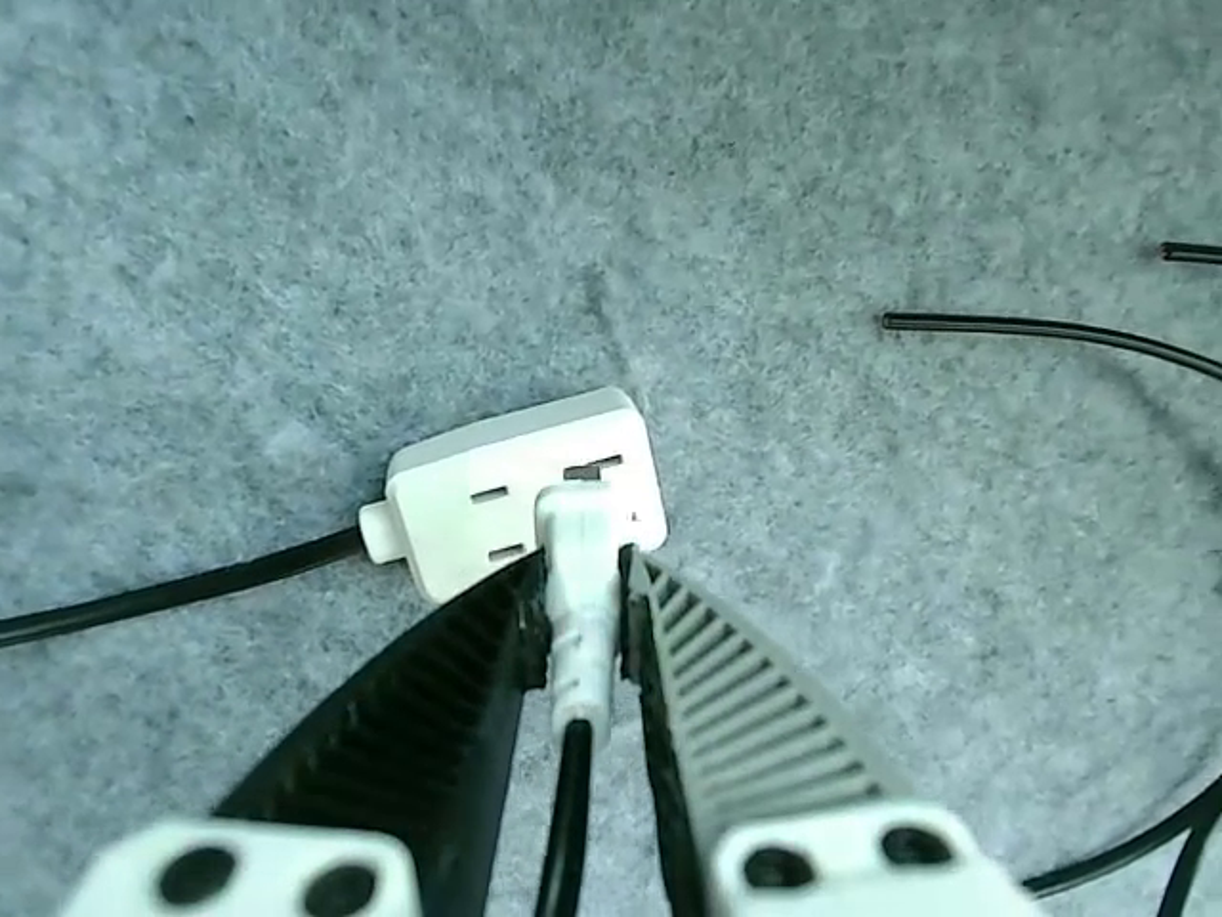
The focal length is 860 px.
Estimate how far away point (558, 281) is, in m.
0.169
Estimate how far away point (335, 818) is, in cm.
8.0
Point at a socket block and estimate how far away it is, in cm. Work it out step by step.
Position in the image: (478, 507)
Endpoints: (362, 534), (653, 462)
Size in pixels = √((653 − 362)² + (534 − 462)²) = 300 px
Actual size ≈ 5.8 cm
Depth = focal length × actual size / size in pixels = 860 × 5.8 / 300 = 16.6 cm
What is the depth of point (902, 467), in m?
0.201
